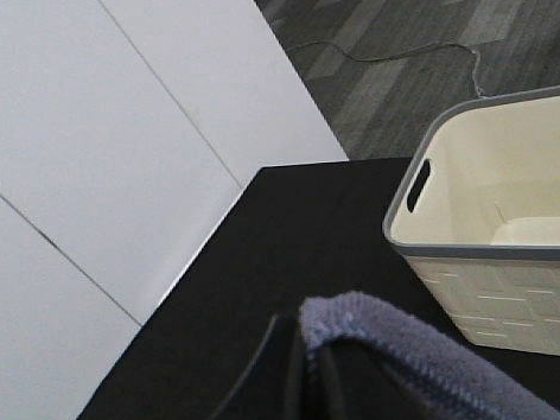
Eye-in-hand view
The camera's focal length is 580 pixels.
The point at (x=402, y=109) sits 2763 millimetres from the camera.
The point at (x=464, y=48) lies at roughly 2868 millimetres from the camera.
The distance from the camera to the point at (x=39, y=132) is 1078 millimetres.
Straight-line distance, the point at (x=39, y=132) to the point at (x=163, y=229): 319 millimetres.
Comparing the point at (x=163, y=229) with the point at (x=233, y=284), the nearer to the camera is the point at (x=233, y=284).
